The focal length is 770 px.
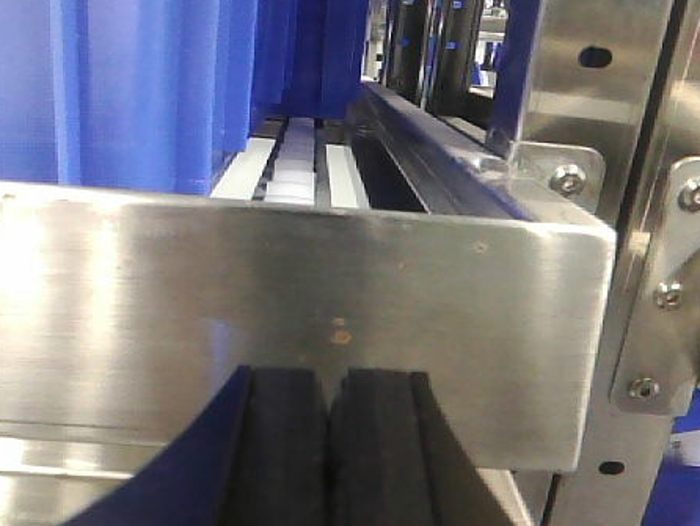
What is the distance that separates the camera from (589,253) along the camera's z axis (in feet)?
0.67

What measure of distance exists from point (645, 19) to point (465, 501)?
0.27 m

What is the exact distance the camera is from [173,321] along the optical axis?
0.644 ft

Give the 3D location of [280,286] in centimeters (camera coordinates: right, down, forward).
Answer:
(-1.9, 0.7, 21.5)

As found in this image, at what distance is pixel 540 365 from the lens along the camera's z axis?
0.22m

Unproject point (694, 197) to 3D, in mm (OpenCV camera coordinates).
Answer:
(139, -27, 322)

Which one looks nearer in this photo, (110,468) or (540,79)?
(110,468)

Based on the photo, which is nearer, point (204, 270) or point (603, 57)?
point (204, 270)

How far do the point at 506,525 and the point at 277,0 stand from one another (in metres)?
0.51

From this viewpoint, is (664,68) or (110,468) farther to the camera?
(664,68)

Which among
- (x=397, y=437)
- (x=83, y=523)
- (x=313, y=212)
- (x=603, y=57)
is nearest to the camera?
(x=83, y=523)

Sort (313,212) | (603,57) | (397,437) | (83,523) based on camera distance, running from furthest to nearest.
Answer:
1. (603,57)
2. (313,212)
3. (397,437)
4. (83,523)

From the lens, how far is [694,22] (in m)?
0.31

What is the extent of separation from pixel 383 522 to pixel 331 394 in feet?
0.54

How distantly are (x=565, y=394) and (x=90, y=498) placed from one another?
0.14 meters

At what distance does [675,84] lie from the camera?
12.59 inches

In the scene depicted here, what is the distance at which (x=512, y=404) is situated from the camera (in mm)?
229

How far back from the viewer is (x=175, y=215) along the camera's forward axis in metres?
0.19

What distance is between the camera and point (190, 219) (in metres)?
0.19

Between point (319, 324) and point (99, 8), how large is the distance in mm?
102

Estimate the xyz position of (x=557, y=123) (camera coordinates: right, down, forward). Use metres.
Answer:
(0.082, -0.056, 0.313)

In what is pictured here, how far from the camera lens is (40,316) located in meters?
0.20

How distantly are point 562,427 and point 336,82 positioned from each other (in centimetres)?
58.9
